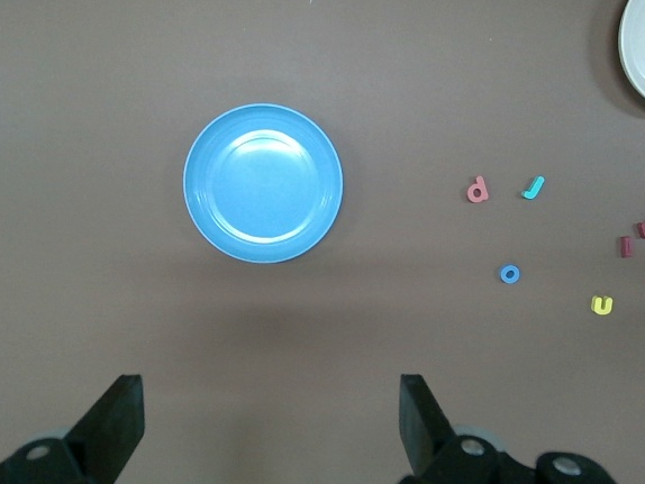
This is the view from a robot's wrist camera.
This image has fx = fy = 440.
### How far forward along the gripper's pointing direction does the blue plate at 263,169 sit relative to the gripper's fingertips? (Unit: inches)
15.7 in

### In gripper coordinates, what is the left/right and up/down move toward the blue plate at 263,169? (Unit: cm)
3.7 cm to the left, 9.2 cm up

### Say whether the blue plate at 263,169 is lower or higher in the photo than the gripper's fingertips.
higher

